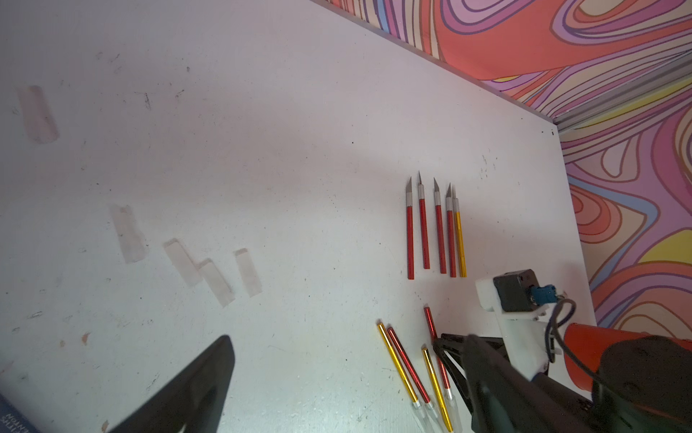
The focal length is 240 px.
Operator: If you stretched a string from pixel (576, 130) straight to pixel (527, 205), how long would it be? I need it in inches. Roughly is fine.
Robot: About 13 in.
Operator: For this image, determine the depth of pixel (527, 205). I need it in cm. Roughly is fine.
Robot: About 48 cm.
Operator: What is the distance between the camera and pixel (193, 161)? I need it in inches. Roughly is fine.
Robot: About 9 in.
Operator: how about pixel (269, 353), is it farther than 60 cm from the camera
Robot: No.
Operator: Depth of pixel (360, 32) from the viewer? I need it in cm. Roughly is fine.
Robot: About 38 cm.
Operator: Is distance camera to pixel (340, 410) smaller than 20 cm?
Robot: No.
